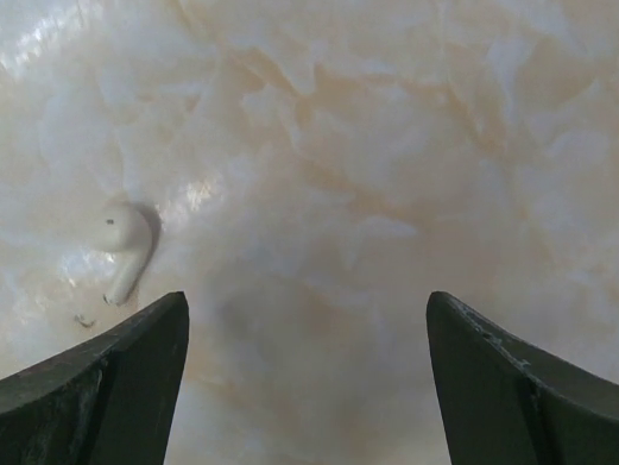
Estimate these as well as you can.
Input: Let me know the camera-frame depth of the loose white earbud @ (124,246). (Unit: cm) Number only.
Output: 16.6
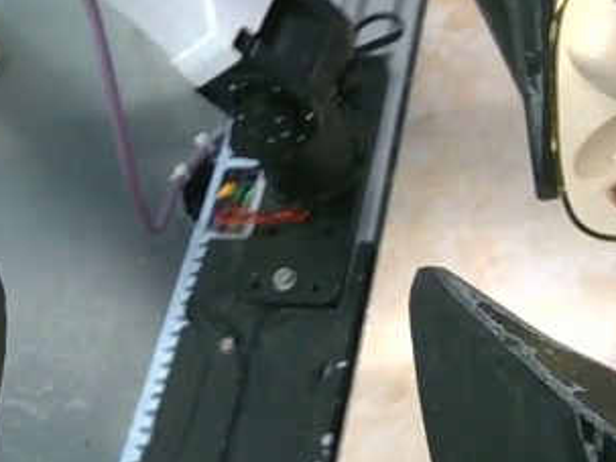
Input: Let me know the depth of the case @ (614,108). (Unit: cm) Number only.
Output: 17.4
